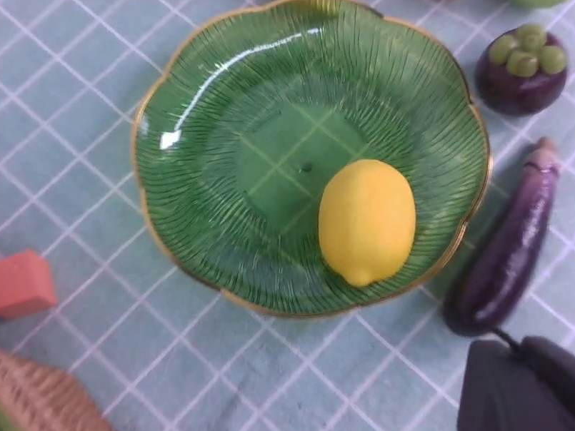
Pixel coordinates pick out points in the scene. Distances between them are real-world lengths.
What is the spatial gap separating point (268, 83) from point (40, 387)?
0.279m

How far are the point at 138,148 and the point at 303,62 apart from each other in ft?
0.476

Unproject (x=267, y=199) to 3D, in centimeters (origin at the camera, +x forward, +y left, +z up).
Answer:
(48.0, 1.5, 1.2)

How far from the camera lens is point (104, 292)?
0.463 metres

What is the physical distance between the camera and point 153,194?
453mm

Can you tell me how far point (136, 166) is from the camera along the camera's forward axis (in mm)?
449

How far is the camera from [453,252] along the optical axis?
42.7 cm

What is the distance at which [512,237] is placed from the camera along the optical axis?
44.0 cm

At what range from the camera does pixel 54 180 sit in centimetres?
49.6

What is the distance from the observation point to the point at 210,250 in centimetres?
45.1

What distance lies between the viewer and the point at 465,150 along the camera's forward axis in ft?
1.479

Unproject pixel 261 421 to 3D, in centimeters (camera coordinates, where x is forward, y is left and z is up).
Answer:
(43.3, 1.7, -13.9)

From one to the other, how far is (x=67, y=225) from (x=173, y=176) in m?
0.092

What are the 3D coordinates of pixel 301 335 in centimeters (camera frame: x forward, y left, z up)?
(44.8, -0.9, -8.3)

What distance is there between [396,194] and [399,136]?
79 millimetres

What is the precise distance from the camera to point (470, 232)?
46.6cm

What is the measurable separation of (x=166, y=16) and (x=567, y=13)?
32.3 cm

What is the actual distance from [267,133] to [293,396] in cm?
19.7
